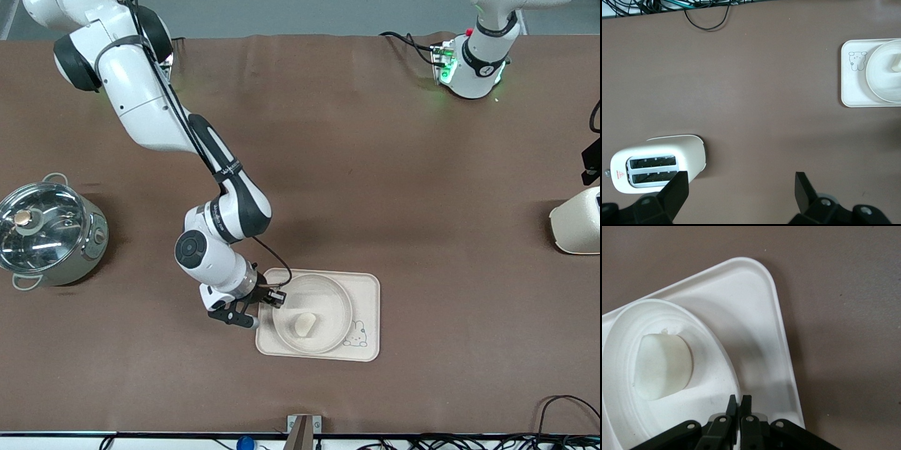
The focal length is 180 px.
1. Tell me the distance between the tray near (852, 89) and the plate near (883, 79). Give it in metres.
0.103
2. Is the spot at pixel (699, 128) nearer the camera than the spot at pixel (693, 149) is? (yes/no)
no
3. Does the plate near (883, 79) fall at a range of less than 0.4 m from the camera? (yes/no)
no
